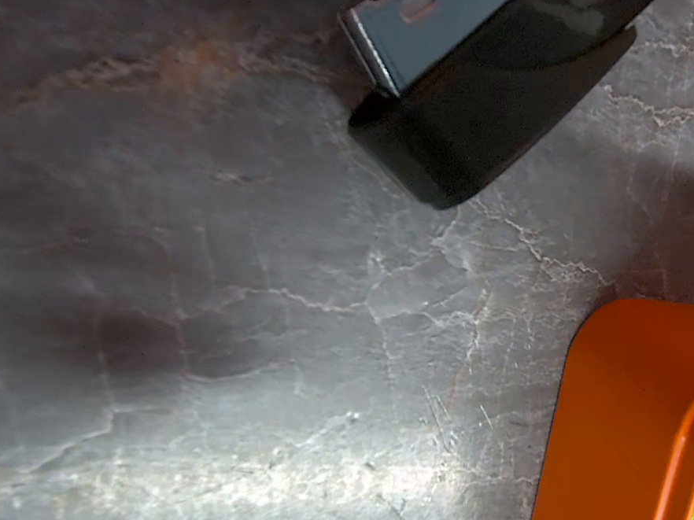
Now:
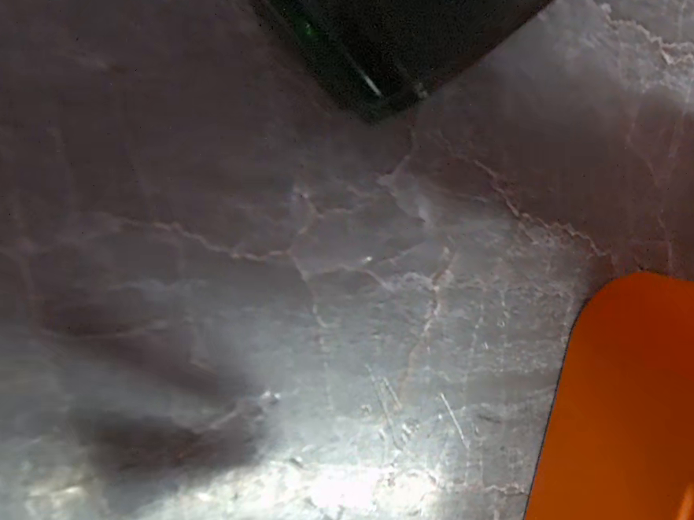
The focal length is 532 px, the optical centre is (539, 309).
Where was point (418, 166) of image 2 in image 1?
[462, 228]
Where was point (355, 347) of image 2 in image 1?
[414, 373]
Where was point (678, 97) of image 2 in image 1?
[668, 151]
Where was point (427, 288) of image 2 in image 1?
[469, 322]
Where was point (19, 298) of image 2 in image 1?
[174, 353]
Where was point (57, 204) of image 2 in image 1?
[201, 282]
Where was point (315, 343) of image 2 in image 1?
[384, 372]
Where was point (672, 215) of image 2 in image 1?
[665, 248]
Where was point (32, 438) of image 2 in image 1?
[181, 457]
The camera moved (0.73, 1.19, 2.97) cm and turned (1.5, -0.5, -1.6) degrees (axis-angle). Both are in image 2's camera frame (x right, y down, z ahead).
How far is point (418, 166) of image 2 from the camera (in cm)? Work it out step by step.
Match in image 1: (462, 228)
Lens distortion: small, but non-square pixels can throw off triangulation
Depth by eye ≈ 11.6 cm
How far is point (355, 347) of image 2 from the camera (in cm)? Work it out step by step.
Match in image 1: (414, 373)
Lens distortion: small
With the camera's turn undone = (414, 373) rotated by (-1.5, 0.5, 1.6) degrees = (417, 384)
Parallax in x = 417 - 355 = 62 px
Pixels from centre = 417 - 539 = -122 px
Depth = (focal length · move right - pixels from centre · move ahead) / parallax = (532 · 0.73 - (-122) · 2.97) / 62 = (388.36 - (-362.34)) / 62 = 750.7 / 62 = 12.1 cm
